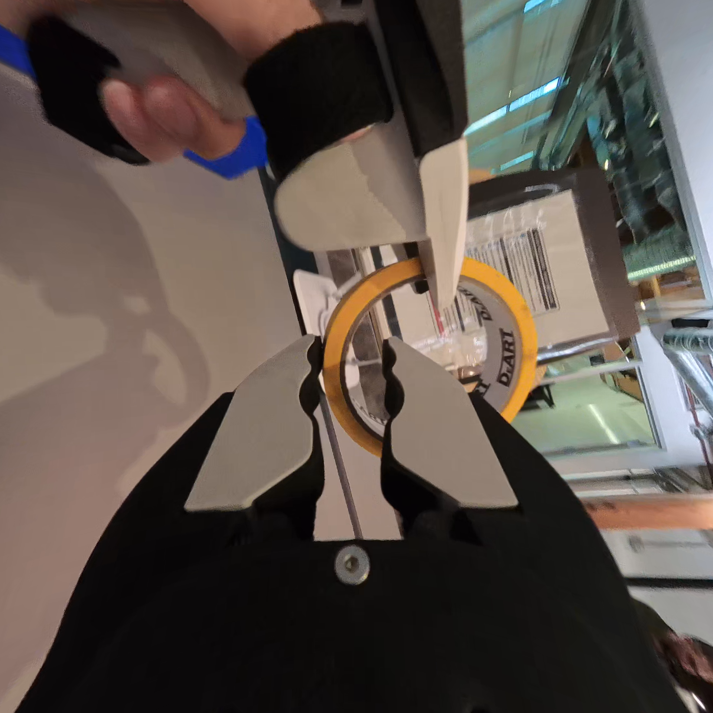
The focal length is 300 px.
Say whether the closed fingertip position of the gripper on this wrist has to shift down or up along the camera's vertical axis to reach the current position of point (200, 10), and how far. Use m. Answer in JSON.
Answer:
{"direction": "up", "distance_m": 0.075}

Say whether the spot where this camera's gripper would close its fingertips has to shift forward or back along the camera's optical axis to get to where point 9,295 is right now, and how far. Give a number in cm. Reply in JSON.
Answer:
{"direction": "forward", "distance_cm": 4.8}

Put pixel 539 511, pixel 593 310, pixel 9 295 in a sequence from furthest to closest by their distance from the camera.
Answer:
pixel 593 310 > pixel 9 295 > pixel 539 511

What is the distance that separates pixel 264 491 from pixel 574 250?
20.43 inches

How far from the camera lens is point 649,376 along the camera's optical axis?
315.8 centimetres

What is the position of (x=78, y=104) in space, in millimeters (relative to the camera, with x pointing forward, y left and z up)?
(94, 87, 79)

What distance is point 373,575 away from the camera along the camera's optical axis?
4.9cm

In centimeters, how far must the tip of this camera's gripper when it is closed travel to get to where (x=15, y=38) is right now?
31.8

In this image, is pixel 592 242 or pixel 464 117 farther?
pixel 592 242

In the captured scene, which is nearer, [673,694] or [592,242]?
[673,694]

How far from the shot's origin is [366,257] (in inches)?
16.93

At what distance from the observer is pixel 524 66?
375.6cm

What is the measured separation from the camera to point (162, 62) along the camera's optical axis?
8.7cm

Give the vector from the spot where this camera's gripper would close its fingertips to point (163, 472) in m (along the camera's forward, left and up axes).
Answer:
(-0.075, 0.044, -0.034)

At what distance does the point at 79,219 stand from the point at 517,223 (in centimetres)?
50.1

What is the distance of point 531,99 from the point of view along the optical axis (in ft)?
14.321

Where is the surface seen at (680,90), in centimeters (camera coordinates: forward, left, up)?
(192.3, -208.5, 171.0)

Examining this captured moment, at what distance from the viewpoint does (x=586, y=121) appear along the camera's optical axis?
378.1 centimetres

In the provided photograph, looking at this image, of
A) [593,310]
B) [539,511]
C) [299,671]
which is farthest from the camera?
[593,310]

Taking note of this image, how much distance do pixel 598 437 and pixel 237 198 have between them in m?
4.666

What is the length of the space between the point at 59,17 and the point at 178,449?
123mm

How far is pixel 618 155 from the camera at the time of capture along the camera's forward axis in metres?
3.231

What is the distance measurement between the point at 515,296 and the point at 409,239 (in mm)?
59

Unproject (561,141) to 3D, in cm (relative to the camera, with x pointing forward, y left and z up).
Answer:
(443.6, -303.7, 319.1)

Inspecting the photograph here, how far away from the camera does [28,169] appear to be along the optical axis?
217 mm

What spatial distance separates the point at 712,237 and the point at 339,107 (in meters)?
3.066

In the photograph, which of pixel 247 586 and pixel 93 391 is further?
pixel 93 391
